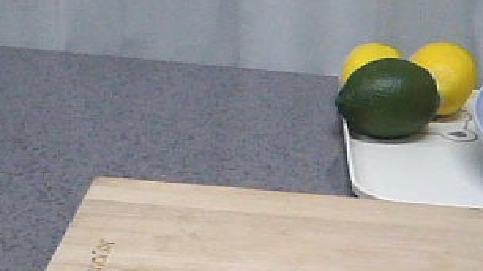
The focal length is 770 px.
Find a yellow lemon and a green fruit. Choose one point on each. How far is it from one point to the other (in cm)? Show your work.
Yellow lemon: at (449, 60), depth: about 70.3 cm
Green fruit: at (385, 100), depth: about 63.6 cm
Difference in the image plane: about 8.0 cm
Depth difference = 70.3 - 63.6 = 6.7 cm
Distance = sqrt(difference in the image plane^2 + depth difference^2) = sqrt(8.0^2 + 6.7^2) = 10.4 cm
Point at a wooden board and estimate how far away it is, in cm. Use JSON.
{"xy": [161, 268], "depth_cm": 43.3}
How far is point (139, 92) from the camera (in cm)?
73.6
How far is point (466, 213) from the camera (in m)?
0.525
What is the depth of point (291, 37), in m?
0.813
